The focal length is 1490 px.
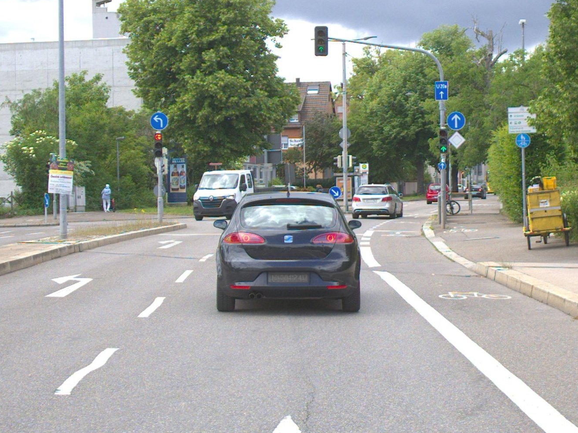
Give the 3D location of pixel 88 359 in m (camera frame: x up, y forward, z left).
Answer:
(-1.27, 13.26, 1.78)

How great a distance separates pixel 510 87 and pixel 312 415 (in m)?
51.7

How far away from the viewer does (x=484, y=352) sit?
14.1 meters

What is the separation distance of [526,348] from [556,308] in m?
4.68

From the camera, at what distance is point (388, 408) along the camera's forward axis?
423 inches

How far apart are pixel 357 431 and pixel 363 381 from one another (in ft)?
8.65

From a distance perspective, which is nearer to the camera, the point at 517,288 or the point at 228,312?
the point at 228,312

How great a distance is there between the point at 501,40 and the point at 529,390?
53764 mm

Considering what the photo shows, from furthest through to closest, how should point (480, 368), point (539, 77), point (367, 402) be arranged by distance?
point (539, 77), point (480, 368), point (367, 402)

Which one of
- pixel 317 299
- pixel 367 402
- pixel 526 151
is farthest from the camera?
pixel 526 151

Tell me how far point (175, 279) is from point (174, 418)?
14.3 m

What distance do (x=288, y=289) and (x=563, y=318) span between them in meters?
3.37

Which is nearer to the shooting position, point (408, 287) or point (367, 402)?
point (367, 402)

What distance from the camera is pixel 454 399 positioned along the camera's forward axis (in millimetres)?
11049

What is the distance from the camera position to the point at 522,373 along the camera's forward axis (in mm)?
12514

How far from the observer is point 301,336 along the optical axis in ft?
50.8

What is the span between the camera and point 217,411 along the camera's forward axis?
10.3m

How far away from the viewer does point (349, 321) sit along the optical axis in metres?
17.2

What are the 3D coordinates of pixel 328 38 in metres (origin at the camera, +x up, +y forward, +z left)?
(5.83, 49.00, -1.29)

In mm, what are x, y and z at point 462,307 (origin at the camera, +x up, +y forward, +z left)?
(-1168, 19248, -2247)

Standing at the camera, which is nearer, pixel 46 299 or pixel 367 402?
pixel 367 402

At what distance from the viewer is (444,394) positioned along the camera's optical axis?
37.1ft

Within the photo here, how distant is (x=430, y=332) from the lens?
15929mm
